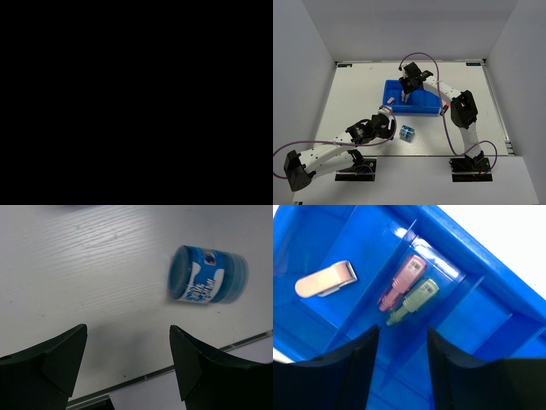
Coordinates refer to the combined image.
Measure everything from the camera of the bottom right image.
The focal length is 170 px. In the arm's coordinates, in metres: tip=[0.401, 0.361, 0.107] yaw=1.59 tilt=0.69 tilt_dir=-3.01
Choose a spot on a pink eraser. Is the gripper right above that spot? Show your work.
Pink eraser: pixel (326, 280)
Going straight down, the gripper lands at: (409, 312)
Offset right in the image ≈ -0.089 m
Offset up in the image ≈ 0.041 m
Image right, in the arm's axes = (cos(yaw), sin(yaw)) = (cos(1.59), sin(1.59)) = (-0.019, 1.000)
Image up, in the arm's axes = (-sin(yaw), cos(yaw)) = (-1.000, -0.019)
Move = offset right × image right + offset up × image up = -0.089 × (-0.019, 1.000) + 0.041 × (-1.000, -0.019) = (-0.039, -0.090) m
New position = tip + move = (0.401, 0.361) + (-0.039, -0.090) = (0.362, 0.271) m
Distance to move = √((-0.039)² + (-0.090)²) = 0.098 m
Lined up (within 0.02 m)? 0.098 ≥ 0.02, so no
